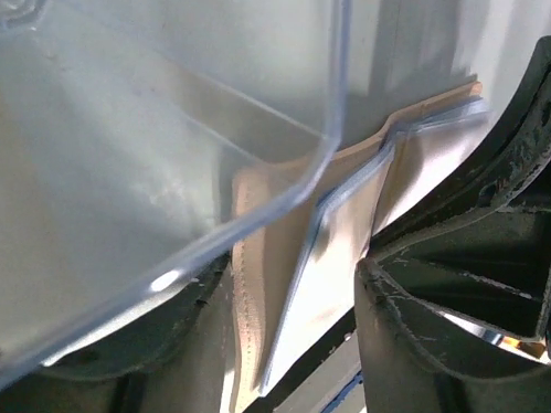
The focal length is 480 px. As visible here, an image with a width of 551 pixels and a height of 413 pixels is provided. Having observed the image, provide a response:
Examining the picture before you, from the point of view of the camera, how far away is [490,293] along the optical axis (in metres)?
0.179

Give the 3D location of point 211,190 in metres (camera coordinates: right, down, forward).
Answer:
(-0.017, -0.004, 0.131)

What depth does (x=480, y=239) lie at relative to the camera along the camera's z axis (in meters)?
0.167

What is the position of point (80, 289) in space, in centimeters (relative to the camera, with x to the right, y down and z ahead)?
(-4.6, 2.0, 11.5)

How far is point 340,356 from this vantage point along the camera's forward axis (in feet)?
0.874

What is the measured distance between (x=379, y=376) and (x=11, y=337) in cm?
8.1

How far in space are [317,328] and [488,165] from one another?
11.2 centimetres

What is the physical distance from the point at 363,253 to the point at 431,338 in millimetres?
133

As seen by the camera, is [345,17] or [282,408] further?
[282,408]

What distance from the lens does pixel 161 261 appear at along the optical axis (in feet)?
0.429

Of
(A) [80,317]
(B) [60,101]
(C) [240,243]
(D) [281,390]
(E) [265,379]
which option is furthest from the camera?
(D) [281,390]

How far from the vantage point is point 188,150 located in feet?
0.389

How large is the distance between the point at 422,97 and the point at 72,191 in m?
0.144

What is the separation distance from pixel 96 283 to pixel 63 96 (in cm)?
4.8

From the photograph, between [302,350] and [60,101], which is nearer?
[60,101]

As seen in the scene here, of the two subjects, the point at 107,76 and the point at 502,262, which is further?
the point at 502,262

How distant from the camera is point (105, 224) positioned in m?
0.112

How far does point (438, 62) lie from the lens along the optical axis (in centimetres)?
18.9

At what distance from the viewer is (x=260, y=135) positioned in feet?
0.442

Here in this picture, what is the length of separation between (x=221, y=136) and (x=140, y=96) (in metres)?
0.027

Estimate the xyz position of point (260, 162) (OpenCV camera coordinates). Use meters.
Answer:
(-0.004, -0.013, 0.140)

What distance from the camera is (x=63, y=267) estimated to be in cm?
10.9

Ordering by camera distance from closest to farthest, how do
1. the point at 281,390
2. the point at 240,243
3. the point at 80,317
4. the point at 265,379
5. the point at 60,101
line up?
the point at 60,101 < the point at 80,317 < the point at 240,243 < the point at 265,379 < the point at 281,390
